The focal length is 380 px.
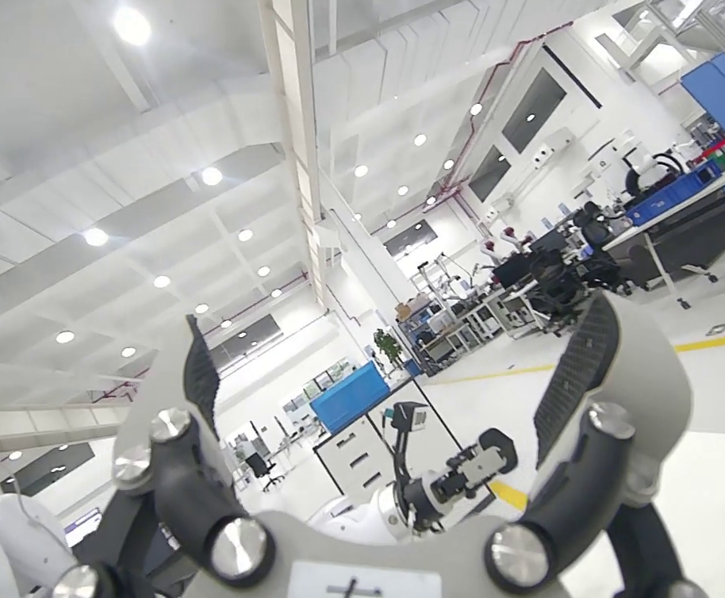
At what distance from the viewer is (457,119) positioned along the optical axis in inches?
252.27

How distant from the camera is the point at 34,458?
5.79m

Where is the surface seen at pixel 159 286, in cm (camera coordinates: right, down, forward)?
(-305.5, -20.7, 565.5)

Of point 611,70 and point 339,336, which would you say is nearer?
point 611,70

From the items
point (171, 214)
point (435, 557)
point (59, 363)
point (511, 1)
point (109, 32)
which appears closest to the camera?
point (435, 557)

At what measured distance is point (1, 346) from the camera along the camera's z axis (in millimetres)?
4603

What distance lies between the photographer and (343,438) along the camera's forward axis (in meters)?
2.20

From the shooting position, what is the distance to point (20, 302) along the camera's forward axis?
4164 millimetres

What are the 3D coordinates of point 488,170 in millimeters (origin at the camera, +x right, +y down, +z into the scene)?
(2532, -2577, 7449)

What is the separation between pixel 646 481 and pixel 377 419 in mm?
2258

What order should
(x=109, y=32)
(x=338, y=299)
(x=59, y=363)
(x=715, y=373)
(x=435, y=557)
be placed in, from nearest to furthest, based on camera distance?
(x=435, y=557), (x=715, y=373), (x=109, y=32), (x=59, y=363), (x=338, y=299)

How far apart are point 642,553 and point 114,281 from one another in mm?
6007

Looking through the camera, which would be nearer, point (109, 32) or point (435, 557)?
point (435, 557)

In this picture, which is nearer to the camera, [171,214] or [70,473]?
[171,214]

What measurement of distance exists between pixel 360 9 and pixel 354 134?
2.00 meters

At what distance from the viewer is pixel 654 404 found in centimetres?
8.5

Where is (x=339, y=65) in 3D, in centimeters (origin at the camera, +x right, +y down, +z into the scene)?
(-21.0, -224.6, 352.8)

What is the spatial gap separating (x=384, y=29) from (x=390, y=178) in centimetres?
315.5

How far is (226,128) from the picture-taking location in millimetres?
3422

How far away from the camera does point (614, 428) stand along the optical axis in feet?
0.26

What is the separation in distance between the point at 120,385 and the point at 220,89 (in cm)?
622.0

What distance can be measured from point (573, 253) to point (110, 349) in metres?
7.11

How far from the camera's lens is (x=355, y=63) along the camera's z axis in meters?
3.60
